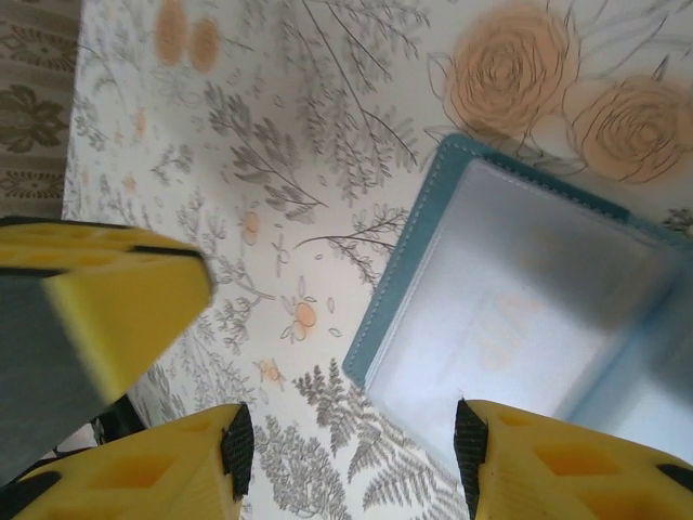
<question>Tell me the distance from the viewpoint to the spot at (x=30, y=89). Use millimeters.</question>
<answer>About 398 mm from the camera.</answer>
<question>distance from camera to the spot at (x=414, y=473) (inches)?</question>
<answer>That's 6.6 in.</answer>
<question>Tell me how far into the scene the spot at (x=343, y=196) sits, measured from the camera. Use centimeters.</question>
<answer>17.8 cm, roughly.</answer>
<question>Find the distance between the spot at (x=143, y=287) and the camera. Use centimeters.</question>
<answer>It's about 10.8 cm away.</answer>
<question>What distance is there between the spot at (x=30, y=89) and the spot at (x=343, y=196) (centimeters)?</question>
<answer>The distance is about 39.7 cm.</answer>
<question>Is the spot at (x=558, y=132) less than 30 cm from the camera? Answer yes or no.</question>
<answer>yes</answer>
